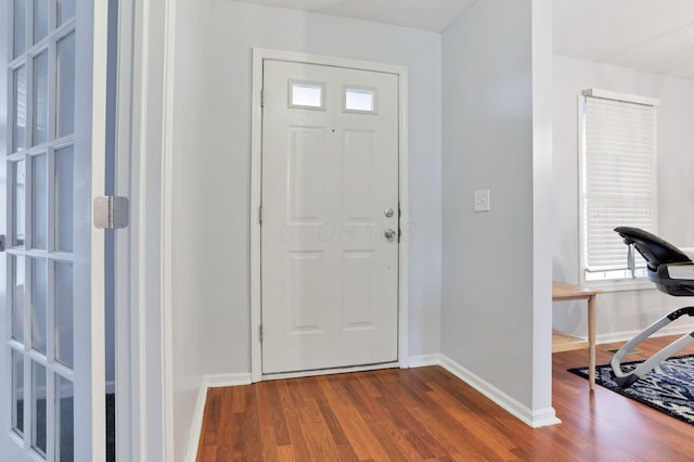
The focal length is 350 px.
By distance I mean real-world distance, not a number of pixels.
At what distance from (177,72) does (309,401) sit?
5.78 feet

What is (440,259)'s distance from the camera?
2.61 meters

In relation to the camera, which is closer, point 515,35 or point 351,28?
point 515,35

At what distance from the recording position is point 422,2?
2258mm

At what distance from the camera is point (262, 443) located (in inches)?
64.4

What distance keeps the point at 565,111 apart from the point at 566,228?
988 millimetres

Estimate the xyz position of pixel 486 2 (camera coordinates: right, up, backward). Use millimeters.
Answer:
(844, 1382, -2148)

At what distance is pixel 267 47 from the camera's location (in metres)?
2.30

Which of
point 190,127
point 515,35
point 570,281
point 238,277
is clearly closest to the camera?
point 190,127

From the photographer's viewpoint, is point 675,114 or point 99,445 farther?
point 675,114

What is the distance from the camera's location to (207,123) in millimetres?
2195

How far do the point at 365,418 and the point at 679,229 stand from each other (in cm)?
351

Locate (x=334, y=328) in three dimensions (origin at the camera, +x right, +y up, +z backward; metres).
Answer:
(-0.08, -0.66, -2.40)

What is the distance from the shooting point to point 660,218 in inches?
129

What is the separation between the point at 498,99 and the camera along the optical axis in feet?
6.70

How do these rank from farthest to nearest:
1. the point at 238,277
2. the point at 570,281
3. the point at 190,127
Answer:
1. the point at 570,281
2. the point at 238,277
3. the point at 190,127

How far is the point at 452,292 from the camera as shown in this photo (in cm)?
247

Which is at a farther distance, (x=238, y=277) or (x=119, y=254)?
(x=238, y=277)

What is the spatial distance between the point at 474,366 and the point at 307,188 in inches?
61.7

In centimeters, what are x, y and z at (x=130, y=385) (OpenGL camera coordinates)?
(-61, -43, -100)

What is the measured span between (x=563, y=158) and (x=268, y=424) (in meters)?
2.96

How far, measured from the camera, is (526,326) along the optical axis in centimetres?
185

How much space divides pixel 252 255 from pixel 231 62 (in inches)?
48.2
